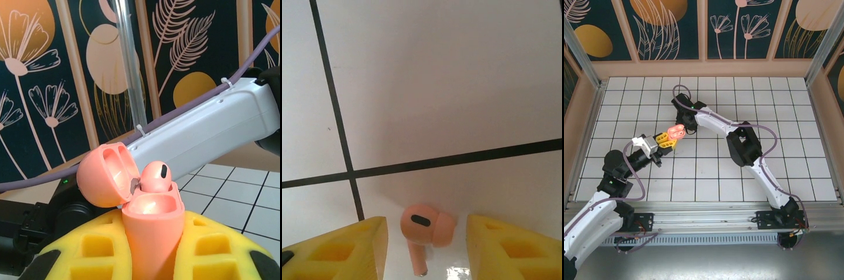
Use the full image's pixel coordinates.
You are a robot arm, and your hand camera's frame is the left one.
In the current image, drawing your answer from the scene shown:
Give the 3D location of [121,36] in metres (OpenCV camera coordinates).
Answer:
(-0.073, -0.402, 0.897)

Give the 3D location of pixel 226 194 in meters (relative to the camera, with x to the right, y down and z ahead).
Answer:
(0.233, 0.147, 0.613)

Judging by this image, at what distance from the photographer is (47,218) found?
0.214 metres

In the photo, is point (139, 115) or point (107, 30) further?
point (139, 115)

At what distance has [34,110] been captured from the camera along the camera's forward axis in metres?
0.643

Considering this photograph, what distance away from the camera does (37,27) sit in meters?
0.638

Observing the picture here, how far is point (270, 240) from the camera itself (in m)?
0.438

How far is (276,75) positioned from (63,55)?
2.140 ft

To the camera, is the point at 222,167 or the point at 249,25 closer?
the point at 249,25

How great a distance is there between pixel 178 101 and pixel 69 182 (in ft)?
2.332

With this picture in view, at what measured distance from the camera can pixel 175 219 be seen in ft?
0.229

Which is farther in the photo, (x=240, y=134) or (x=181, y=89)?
(x=181, y=89)

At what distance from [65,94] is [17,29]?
0.207 metres

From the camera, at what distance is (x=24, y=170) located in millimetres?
626

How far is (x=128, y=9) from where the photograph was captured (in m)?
0.865

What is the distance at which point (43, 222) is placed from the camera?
0.238m

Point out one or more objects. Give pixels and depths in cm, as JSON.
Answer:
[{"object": "salmon-pink charging case", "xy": [154, 225], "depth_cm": 6.8}]

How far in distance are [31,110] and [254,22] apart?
67.6 centimetres
